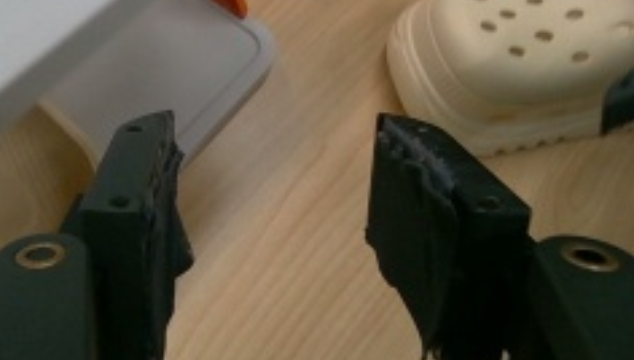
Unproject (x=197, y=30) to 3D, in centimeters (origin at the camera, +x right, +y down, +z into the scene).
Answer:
(-6.7, -8.4, 32.0)

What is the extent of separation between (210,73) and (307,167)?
0.07 meters

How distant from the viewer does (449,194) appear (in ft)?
0.27

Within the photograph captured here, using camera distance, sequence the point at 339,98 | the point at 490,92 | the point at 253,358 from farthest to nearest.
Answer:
the point at 339,98, the point at 490,92, the point at 253,358

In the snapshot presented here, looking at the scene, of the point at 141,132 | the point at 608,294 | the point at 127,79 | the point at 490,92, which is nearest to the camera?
the point at 608,294

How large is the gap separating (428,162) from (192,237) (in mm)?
204

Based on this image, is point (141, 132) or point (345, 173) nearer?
point (141, 132)

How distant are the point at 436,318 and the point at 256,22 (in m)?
0.28

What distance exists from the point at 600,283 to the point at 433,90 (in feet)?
0.86

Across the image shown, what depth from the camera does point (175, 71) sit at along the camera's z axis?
1.000ft

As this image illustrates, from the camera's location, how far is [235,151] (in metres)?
0.31

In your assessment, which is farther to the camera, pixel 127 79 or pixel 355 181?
pixel 355 181

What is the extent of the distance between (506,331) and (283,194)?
22.5cm

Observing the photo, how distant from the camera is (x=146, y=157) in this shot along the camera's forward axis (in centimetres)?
8.7

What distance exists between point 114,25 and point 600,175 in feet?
1.12

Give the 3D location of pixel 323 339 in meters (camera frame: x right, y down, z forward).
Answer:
(0.002, 0.074, 0.279)

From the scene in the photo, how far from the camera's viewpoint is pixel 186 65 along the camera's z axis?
12.13 inches

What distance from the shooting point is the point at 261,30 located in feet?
1.09

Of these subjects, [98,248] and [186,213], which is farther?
[186,213]

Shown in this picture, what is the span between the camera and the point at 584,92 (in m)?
0.34

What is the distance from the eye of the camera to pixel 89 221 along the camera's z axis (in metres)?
0.07

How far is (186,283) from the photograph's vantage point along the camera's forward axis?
0.877 ft

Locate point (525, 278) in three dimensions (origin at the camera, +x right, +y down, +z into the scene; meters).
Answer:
(0.025, 0.012, 0.079)
